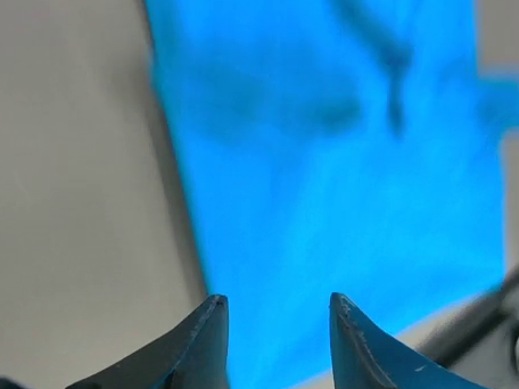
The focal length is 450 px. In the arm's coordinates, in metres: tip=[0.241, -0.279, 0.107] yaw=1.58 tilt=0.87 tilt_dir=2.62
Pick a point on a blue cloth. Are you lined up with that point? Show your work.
Blue cloth: pixel (338, 126)
Going straight down, the gripper lands at: (185, 260)
Error right in the image ≈ 0.092 m
Error up in the image ≈ 0.071 m
Image right, in the arm's axes = (cos(yaw), sin(yaw)) = (cos(1.58), sin(1.58)) = (-0.009, 1.000)
Image up, in the arm's axes = (-sin(yaw), cos(yaw)) = (-1.000, -0.009)
Move = error right × image right + error up × image up = 0.092 × (-0.009, 1.000) + 0.071 × (-1.000, -0.009) = (-0.072, 0.091) m
New position = tip + move = (0.241, -0.279) + (-0.072, 0.091) = (0.169, -0.188) m
Length of the move = √((-0.072)² + 0.091²) = 0.116 m
Lined up (within 0.02 m)? 0.116 ≥ 0.02, so no
